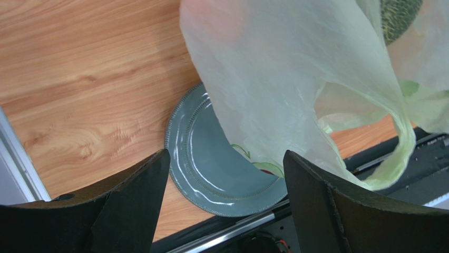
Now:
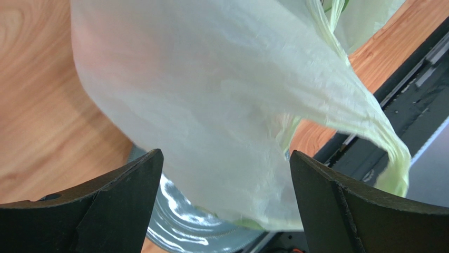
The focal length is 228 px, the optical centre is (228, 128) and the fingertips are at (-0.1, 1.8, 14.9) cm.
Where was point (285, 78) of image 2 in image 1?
[348, 57]
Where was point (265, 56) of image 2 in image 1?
[338, 38]
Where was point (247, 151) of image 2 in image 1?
[288, 111]
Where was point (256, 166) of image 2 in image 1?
[291, 125]
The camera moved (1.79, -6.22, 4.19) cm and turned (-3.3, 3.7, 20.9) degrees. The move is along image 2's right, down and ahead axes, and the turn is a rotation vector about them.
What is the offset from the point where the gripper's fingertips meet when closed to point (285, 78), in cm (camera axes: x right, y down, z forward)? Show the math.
In image 1: (348, 57)
Lens distortion: small
With the camera's turn undone = (348, 57) rotated by (3.3, -3.7, -20.9) degrees = (298, 9)
Shift in y = 9 - 78 = -69 px
Pixels from centre = 9 - 128 = -119 px
Depth = (focal length * move down - pixels from centre * move ahead) / shift = (228 * (-6.22) - (-119) * 4.19) / (-69) = (-1418.16 - (-498.61)) / (-69) = -919.55 / (-69) = 13.3 cm
Right of the camera = (x - centre x) * depth / focal length = (285 - 228) * 13.3 / 228 = 3.3 cm
Down from the camera = (y - centre y) * depth / focal length = (78 - 128) * 13.3 / 228 = -2.9 cm
From the fingertips = (right, down, depth) - fingertips = (3.3, -2.9, 13.3) - (-0.1, 1.8, 14.9) = (3.4, -4.7, -1.6) cm
Is that point where the fingertips would close? no
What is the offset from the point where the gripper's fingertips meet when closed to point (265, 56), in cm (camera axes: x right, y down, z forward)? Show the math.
In image 1: (338, 38)
Lens distortion: small
With the camera's turn undone = (338, 38) rotated by (3.3, -3.7, -20.9) degrees = (282, -6)
Shift in y = -6 - 56 = -62 px
Pixels from centre = -6 - 128 = -134 px
Depth = (focal length * move down - pixels from centre * move ahead) / shift = (228 * (-6.22) - (-134) * 4.19) / (-62) = (-1418.16 - (-561.46)) / (-62) = -856.7 / (-62) = 13.8 cm
Right of the camera = (x - centre x) * depth / focal length = (265 - 228) * 13.8 / 228 = 2.2 cm
Down from the camera = (y - centre y) * depth / focal length = (56 - 128) * 13.8 / 228 = -4.4 cm
From the fingertips = (right, down, depth) - fingertips = (2.2, -4.4, 13.8) - (-0.1, 1.8, 14.9) = (2.3, -6.2, -1.1) cm
Is that point where the fingertips would close? no
